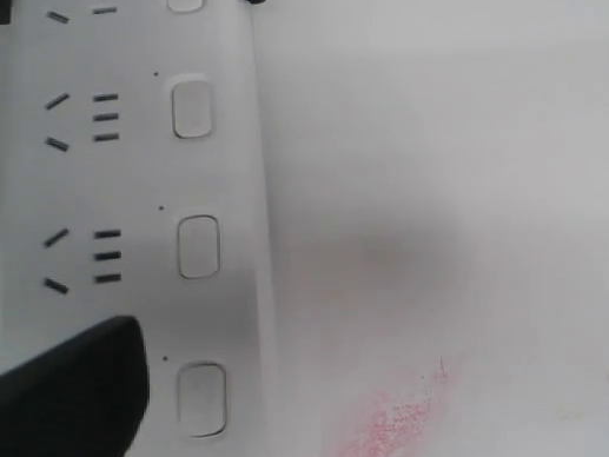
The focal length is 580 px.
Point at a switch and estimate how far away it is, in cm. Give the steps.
Position in the image: (197, 231)
Opposite edges: (199, 216), (199, 278)
Apparent span = 278 − 216 = 62 px
Physical span ≈ 1.8 cm
Distance = focal length × physical span / apparent span = 580 × 1.8 / 62 = 16.8 cm
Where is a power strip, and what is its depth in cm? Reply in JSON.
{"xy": [134, 210], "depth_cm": 16.8}
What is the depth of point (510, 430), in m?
0.18
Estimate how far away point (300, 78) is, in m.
0.21
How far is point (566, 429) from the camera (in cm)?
18.1
